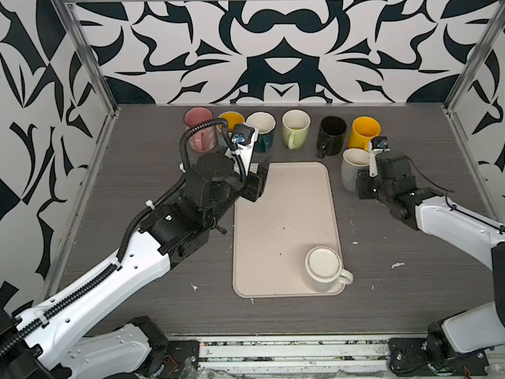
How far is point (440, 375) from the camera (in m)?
0.725
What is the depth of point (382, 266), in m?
0.881
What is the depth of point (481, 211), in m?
0.997
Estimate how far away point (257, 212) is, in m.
0.970
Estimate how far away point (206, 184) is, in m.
0.516
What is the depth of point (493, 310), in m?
0.518
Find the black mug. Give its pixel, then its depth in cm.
(331, 133), 104.1 cm
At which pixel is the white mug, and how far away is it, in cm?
(324, 269), 80.0 cm
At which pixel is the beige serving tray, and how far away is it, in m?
(273, 236), 0.932 m
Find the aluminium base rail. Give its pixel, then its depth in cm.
(245, 361), 76.0 cm
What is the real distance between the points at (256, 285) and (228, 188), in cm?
39.4
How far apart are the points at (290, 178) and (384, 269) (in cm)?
34.1
